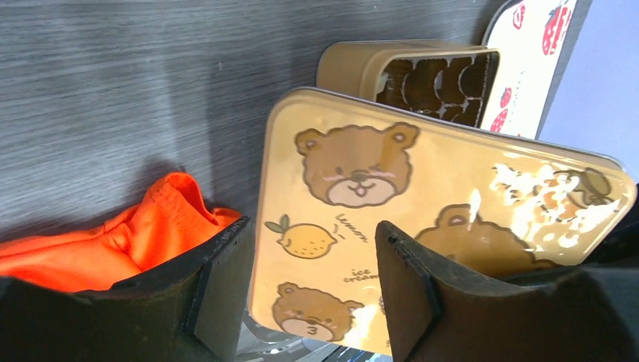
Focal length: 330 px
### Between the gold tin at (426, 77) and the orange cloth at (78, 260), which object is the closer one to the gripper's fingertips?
the orange cloth

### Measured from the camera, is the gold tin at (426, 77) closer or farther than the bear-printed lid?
farther

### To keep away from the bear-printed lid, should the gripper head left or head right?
left

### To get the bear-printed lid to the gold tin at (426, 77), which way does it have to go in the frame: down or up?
up

